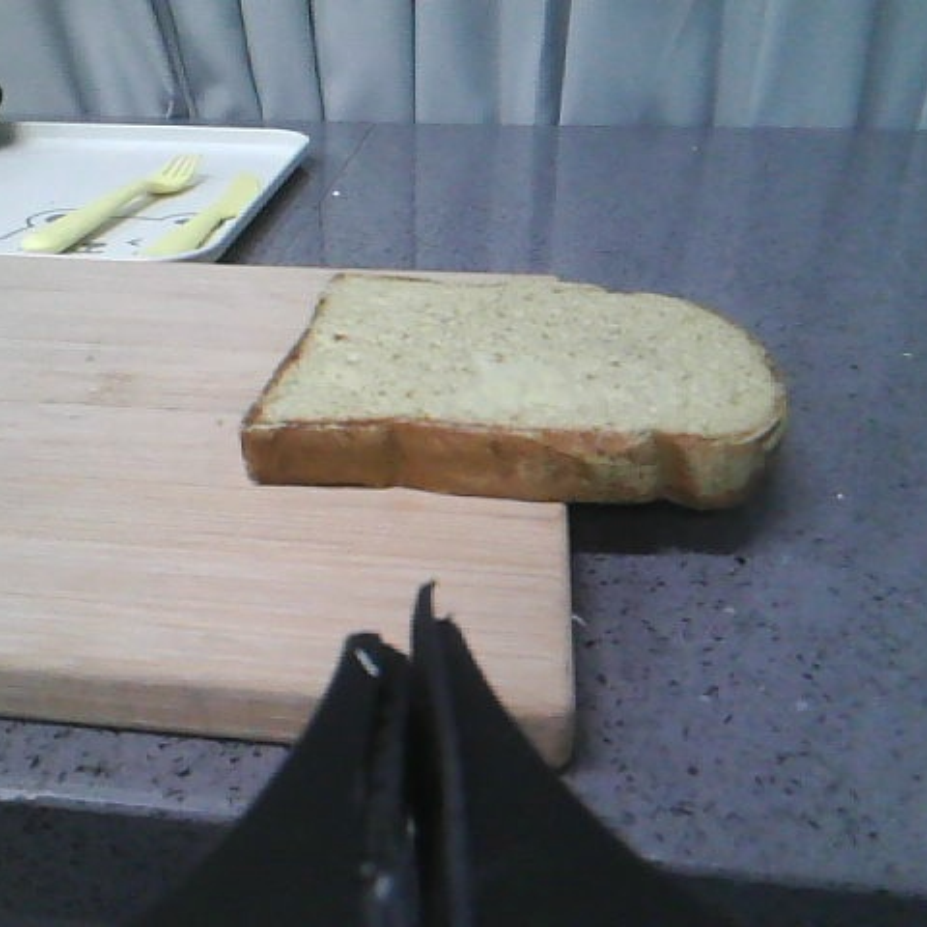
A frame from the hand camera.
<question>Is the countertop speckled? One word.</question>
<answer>Yes</answer>
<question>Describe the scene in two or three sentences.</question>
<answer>A slice of bread lies on a wooden board, hanging over its right edge, on a speckled grey-purple countertop. Behind it at the left is a white tray holding a pale yellow fork and knife, with a pale blue-grey curtain in the background. The dark tips of a gripper show at the bottom.</answer>
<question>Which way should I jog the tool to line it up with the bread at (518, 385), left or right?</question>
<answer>Right</answer>
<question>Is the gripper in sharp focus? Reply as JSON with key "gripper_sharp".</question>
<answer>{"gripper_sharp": false}</answer>
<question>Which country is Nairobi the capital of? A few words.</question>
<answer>Kenya, in East Africa</answer>
